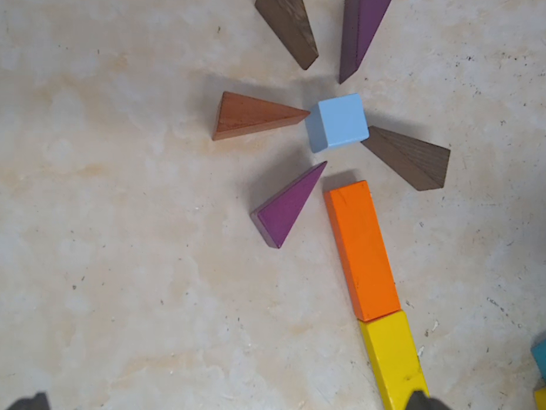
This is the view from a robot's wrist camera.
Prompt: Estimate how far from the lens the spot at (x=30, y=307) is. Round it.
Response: 24 centimeters

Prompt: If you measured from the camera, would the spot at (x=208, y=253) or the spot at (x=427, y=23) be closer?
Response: the spot at (x=208, y=253)

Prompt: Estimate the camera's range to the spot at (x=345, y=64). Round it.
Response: 29 centimeters

